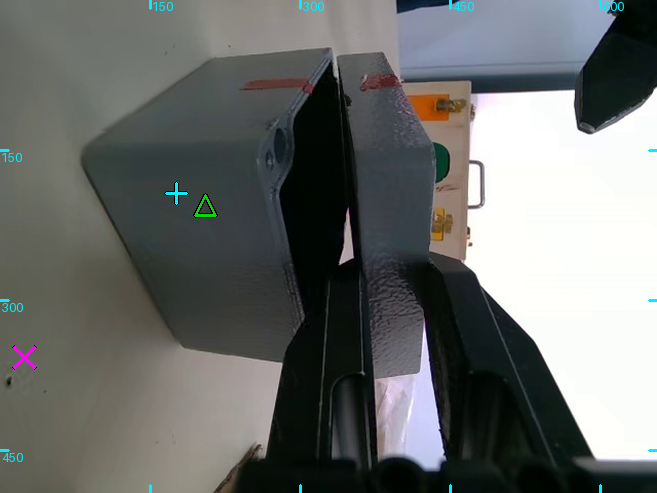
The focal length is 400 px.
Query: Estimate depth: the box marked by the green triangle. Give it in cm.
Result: roughly 8.2 cm
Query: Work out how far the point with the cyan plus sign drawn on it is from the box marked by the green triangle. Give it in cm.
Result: roughly 0.6 cm
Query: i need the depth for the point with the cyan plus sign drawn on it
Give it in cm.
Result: roughly 8.0 cm
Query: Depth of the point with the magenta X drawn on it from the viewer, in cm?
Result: roughly 7.2 cm
